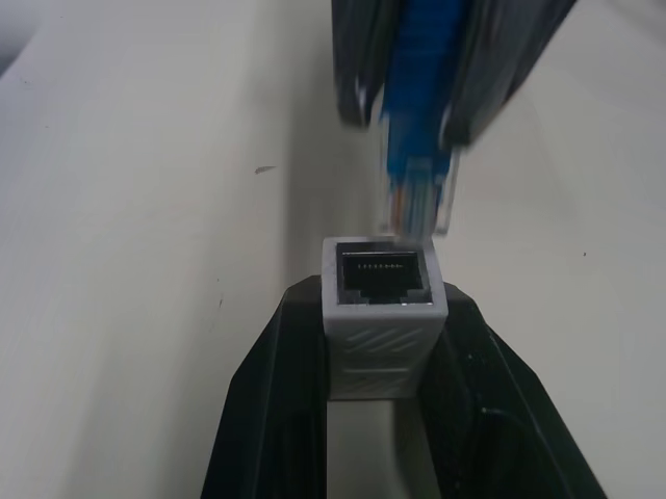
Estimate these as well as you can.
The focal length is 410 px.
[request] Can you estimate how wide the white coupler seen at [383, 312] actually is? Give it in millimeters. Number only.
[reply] 20
